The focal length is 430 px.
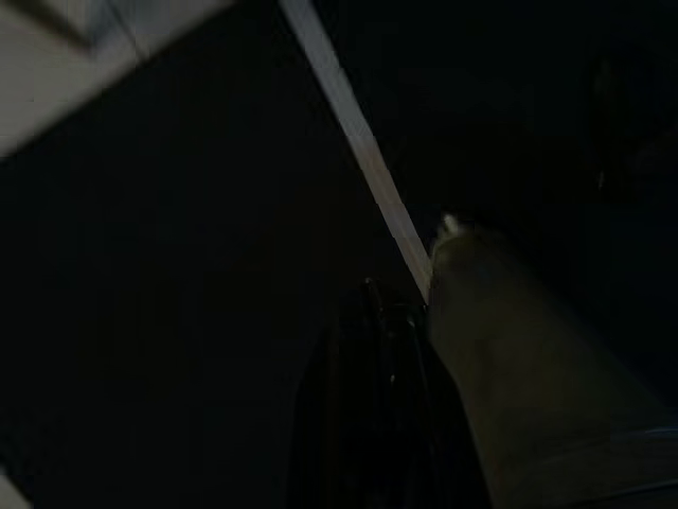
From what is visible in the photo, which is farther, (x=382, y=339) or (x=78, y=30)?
(x=78, y=30)

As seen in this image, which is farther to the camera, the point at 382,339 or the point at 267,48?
the point at 267,48

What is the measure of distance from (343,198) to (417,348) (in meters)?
0.531

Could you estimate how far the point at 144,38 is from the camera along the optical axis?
595mm

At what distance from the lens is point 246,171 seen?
0.610 metres

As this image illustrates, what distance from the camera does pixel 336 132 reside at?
1.934ft

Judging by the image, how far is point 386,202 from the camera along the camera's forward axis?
622 millimetres

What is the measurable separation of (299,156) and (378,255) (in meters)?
0.176

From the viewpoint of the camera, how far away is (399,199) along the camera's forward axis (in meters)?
0.616

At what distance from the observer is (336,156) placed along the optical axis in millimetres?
596

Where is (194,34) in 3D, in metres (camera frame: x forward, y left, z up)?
(0.585, 0.202, 0.300)

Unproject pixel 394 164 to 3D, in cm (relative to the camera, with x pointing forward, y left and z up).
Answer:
(61.3, -7.4, 12.7)

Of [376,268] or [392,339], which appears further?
[376,268]

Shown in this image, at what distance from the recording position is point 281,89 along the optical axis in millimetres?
581

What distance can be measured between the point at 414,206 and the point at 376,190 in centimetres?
6.0

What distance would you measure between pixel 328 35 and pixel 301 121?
120 millimetres

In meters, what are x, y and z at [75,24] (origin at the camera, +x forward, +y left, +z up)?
(0.600, 0.374, 0.322)

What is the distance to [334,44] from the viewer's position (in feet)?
1.904

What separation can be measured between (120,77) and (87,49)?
0.060 metres

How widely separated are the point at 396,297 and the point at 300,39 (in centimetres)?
56.8

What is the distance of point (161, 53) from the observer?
1.957ft
